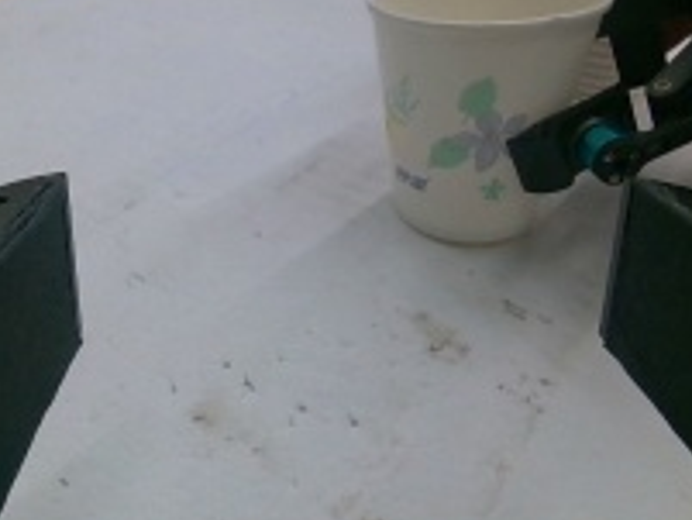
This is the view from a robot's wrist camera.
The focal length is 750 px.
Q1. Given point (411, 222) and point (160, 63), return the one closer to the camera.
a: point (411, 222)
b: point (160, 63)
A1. a

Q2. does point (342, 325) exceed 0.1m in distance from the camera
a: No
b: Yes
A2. b

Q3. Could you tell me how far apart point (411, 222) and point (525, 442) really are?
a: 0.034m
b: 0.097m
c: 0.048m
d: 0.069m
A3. b

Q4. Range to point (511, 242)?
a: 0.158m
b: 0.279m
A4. b

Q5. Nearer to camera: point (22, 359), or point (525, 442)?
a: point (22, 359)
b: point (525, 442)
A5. a

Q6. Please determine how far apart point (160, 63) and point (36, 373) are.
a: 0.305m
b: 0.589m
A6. a

